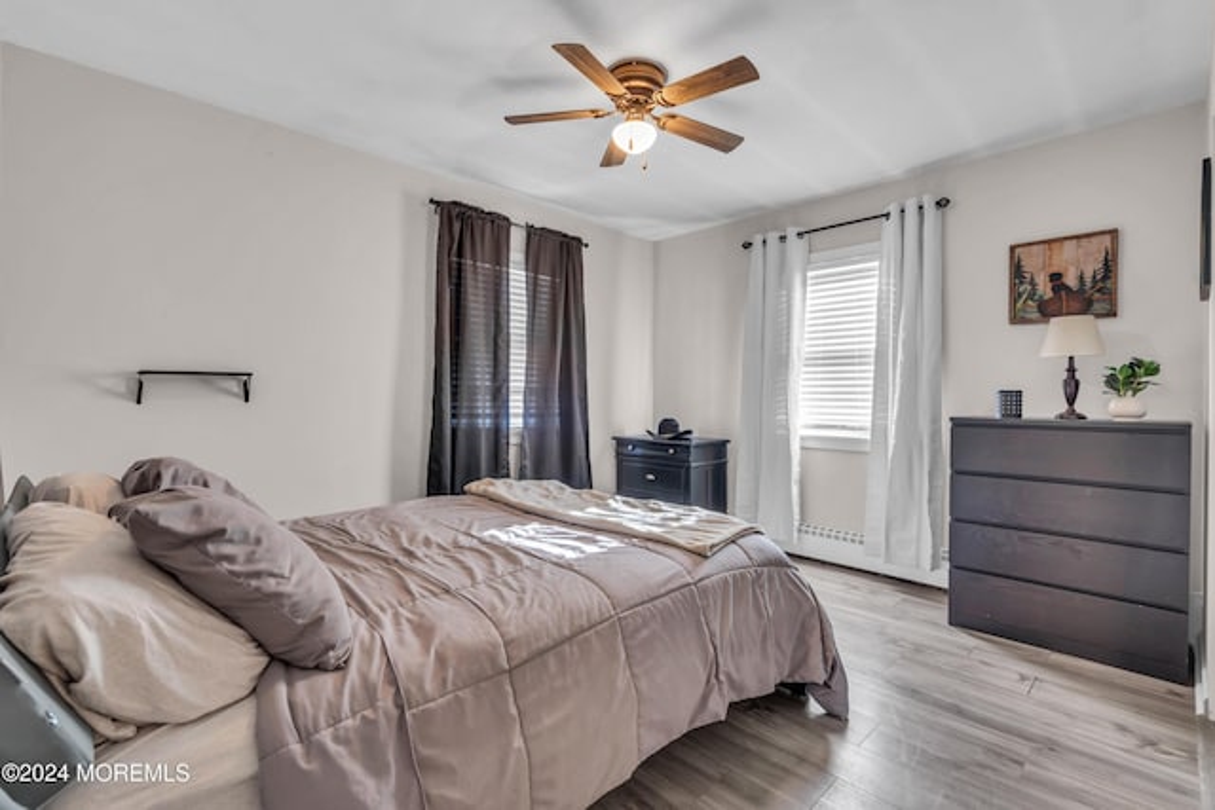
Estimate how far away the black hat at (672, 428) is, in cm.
443.8
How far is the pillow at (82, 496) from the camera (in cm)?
171.6
